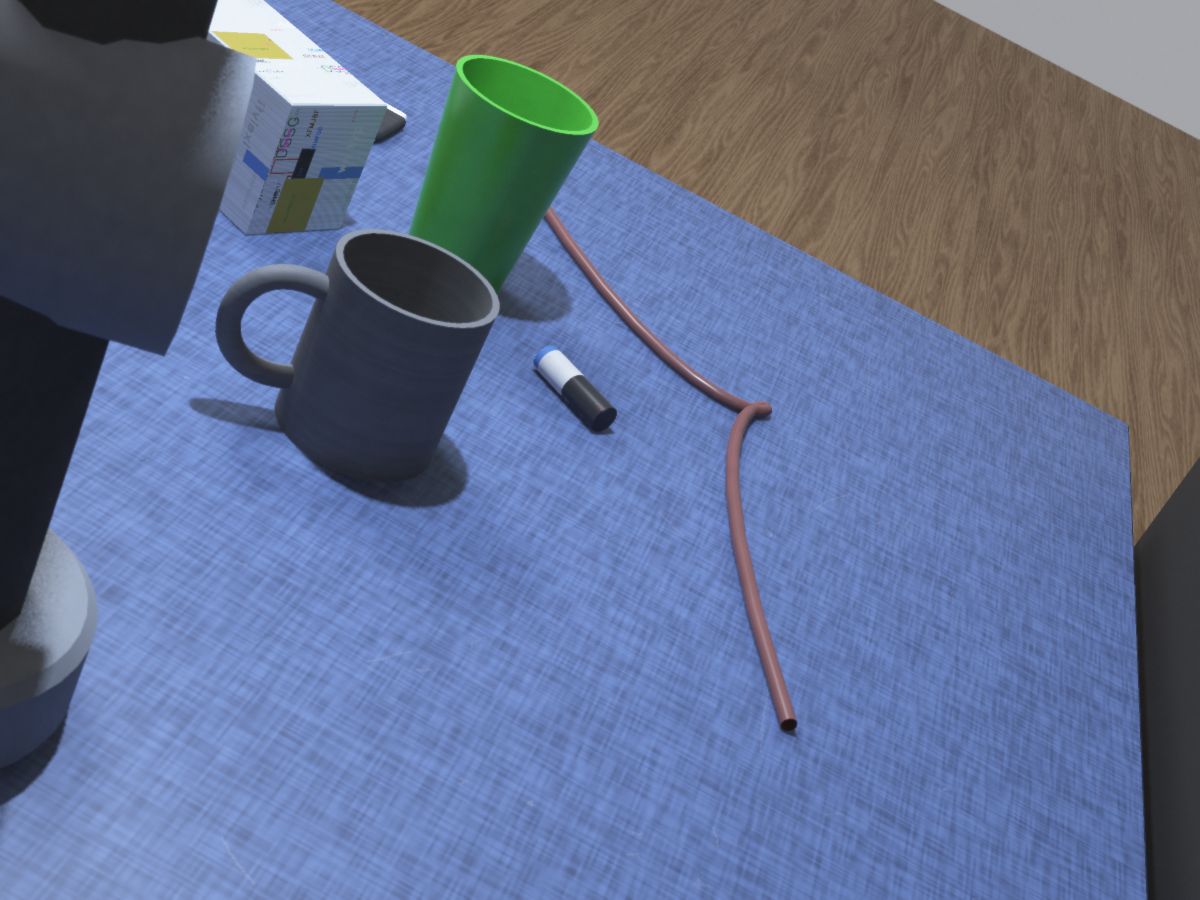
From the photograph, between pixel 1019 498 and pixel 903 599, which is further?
pixel 1019 498

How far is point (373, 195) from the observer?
2.999ft

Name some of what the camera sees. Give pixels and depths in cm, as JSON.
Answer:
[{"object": "mug", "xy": [370, 351], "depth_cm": 66.4}, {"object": "battery", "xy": [575, 388], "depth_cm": 80.8}]

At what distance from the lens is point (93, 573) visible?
0.582 m

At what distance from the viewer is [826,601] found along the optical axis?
2.522ft

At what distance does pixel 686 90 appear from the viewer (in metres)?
3.374

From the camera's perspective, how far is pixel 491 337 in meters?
0.839

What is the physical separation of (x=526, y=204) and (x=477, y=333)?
0.542 ft

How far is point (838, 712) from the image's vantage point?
701 mm

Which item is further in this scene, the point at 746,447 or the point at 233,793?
the point at 746,447

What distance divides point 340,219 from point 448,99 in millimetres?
89

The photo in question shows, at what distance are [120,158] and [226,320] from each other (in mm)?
274

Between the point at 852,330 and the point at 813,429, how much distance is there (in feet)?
0.504

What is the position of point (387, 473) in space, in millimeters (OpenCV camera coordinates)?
(-86, 10, 697)

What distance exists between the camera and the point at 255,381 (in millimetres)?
690

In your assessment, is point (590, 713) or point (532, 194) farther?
point (532, 194)

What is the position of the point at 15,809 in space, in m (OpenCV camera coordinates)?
(-0.166, 0.102, 0.488)

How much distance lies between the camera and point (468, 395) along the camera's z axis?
78.4 centimetres
